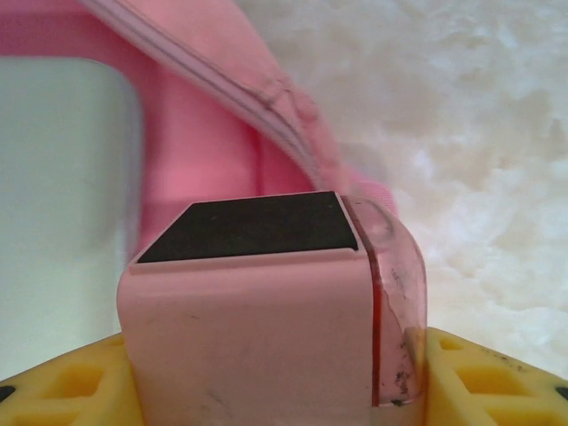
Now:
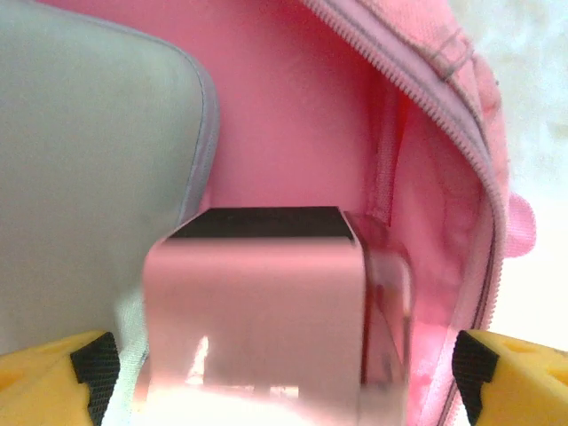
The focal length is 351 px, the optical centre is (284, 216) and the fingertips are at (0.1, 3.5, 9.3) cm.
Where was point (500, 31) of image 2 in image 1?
[328, 61]
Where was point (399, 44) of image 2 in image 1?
[237, 89]
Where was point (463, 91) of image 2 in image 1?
[281, 114]
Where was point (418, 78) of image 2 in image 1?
[251, 109]
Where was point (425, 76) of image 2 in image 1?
[256, 108]
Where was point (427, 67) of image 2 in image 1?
[256, 101]
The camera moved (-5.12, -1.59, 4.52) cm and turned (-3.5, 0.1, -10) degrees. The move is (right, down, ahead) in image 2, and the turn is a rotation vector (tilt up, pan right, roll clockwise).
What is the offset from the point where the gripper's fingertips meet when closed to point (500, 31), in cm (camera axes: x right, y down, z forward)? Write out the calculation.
In image 1: (328, 61)
Lens distortion: small
Without the rotation = (328, 61) rotated by (3.5, -0.1, 10) degrees = (358, 45)
Shift in x = 358 - 500 = -142 px
Pixels from centre = 358 - 284 = 74 px
Depth = (focal length × move right - pixels from centre × move ahead) / shift = (351 × (-5.12) - 74 × 4.52) / (-142) = (-1797.12 - 334.48) / (-142) = -2131.6 / (-142) = 15.0 cm
Right of the camera ≈ 9.4 cm
Down from the camera ≈ -8.1 cm
Offset = (right, down, depth) - fingertips = (9.4, -8.1, 15.0) - (0.1, 3.5, 9.3) = (9.3, -11.6, 5.7) cm
Between the fingers? no
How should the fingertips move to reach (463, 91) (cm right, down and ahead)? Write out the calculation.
In image 1: (281, 114)
Lens distortion: small
Without the rotation = (281, 114) rotated by (3.5, -0.1, 10) degrees = (300, 91)
Shift in x = 300 - 463 = -163 px
Pixels from centre = 300 - 284 = 16 px
Depth = (focal length × move right - pixels from centre × move ahead) / shift = (351 × (-5.12) - 16 × 4.52) / (-163) = (-1797.12 - 72.32) / (-163) = -1869.44 / (-163) = 11.5 cm
Right of the camera ≈ 6.0 cm
Down from the camera ≈ -4.2 cm
Offset = (right, down, depth) - fingertips = (6.0, -4.2, 11.5) - (0.1, 3.5, 9.3) = (5.9, -7.7, 2.2) cm
Between the fingers? no
